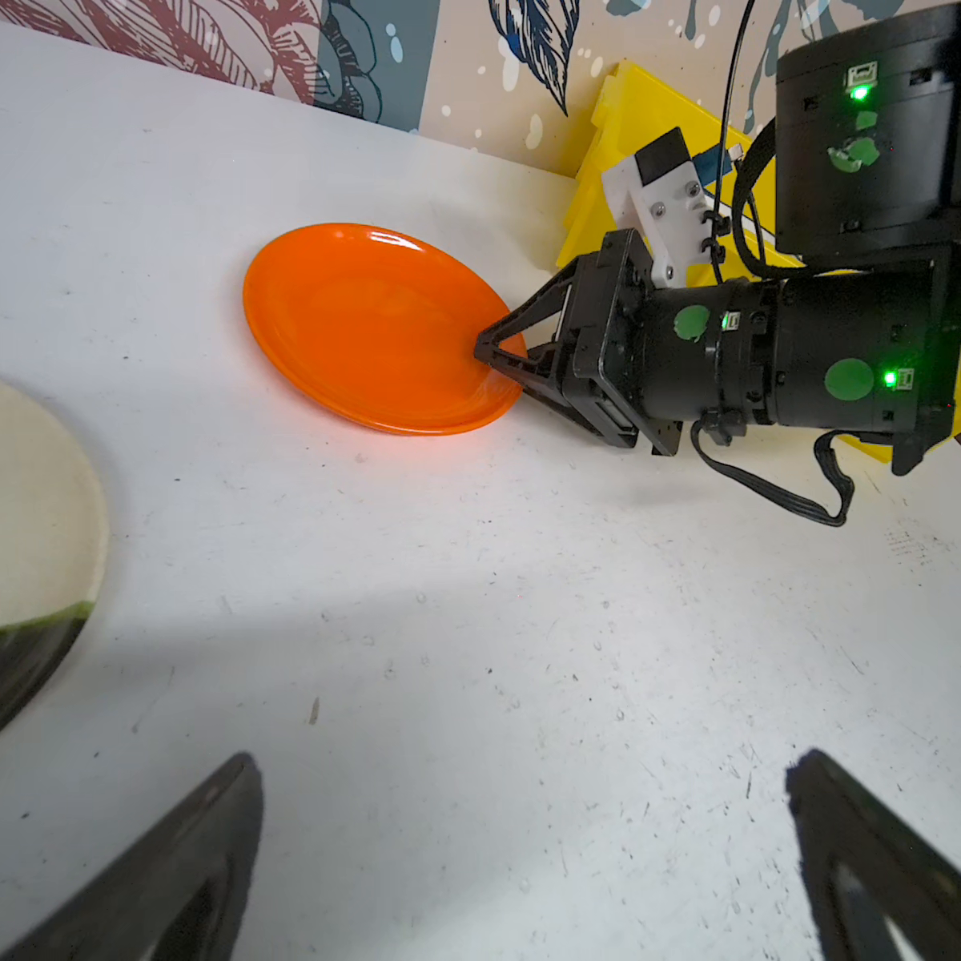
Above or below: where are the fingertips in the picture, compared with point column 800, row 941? Above.
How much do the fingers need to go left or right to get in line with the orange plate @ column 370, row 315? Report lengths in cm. 8.7 cm left.
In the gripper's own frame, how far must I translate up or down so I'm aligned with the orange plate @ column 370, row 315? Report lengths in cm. 2.3 cm up.
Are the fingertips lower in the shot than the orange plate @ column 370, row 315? Yes.
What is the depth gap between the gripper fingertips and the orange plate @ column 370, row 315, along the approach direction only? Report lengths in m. About 0.247 m.
